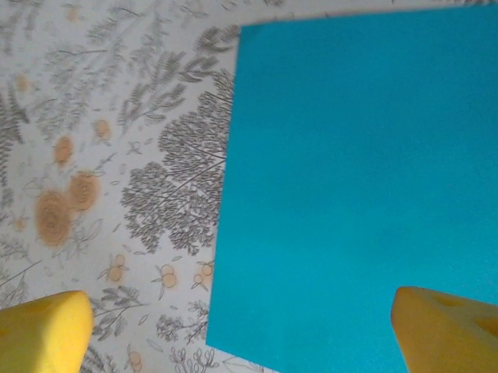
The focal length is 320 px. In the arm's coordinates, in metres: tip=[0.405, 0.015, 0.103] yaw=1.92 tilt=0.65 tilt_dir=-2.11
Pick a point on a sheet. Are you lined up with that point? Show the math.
Sheet: pixel (359, 183)
Where the gripper would land if it went straight down: (311, 256)
Gap right in the picture ≈ 0.025 m
Gap up in the picture ≈ 0.038 m
Picture right, in the arm's axes = (cos(yaw), sin(yaw)) = (cos(1.92), sin(1.92)) = (-0.342, 0.940)
Picture up, in the arm's axes = (-sin(yaw), cos(yaw)) = (-0.940, -0.342)
Move = gap right × picture right + gap up × picture up = 0.025 × (-0.342, 0.940) + 0.038 × (-0.940, -0.342) = (-0.044, 0.011) m
Target = tip + move = (0.405, 0.015) + (-0.044, 0.011) = (0.361, 0.026) m
Length of the move = √((-0.044)² + 0.011²) = 0.045 m
Lined up (within 0.02 m)? 0.045 ≥ 0.02, so no
